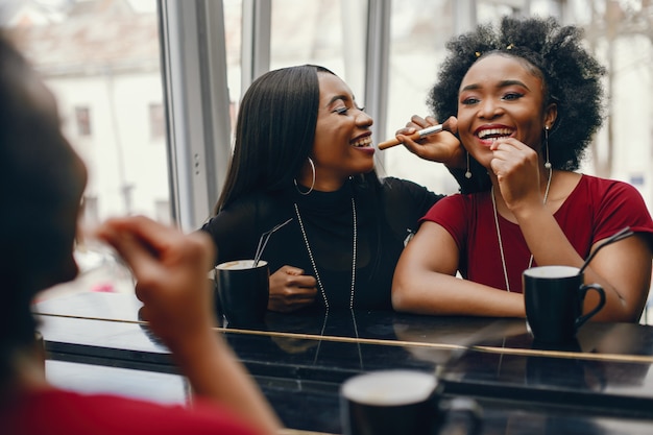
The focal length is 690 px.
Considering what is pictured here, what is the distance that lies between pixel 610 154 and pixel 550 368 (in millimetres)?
4595

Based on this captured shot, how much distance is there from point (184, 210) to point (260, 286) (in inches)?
54.4

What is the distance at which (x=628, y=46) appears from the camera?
523cm

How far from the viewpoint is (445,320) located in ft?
4.56

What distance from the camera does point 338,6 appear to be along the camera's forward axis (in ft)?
12.1

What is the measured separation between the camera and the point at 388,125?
14.1ft

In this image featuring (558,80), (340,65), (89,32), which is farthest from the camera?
(340,65)

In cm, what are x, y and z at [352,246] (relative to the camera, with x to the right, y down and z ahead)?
(7, 8, 184)

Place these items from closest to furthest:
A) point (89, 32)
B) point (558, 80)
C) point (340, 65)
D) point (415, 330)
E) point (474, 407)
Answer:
point (474, 407) < point (415, 330) < point (558, 80) < point (89, 32) < point (340, 65)

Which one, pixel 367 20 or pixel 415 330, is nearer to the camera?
pixel 415 330

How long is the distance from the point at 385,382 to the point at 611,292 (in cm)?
79

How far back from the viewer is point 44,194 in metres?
0.53

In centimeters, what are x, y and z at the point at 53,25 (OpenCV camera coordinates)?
(-81, -57, 205)

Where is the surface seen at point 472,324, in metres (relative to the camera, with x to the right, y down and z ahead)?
(0.28, 0.21, 1.34)

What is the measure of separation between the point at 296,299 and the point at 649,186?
4248 mm

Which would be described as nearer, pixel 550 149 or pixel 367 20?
pixel 550 149

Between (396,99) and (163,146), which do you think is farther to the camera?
(396,99)

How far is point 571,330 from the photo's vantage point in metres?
1.18

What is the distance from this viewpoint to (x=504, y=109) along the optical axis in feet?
5.56

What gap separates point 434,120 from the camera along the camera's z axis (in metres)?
1.98

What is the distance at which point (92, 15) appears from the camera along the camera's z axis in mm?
2275

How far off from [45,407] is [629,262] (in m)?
1.30

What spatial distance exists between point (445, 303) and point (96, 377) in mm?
700
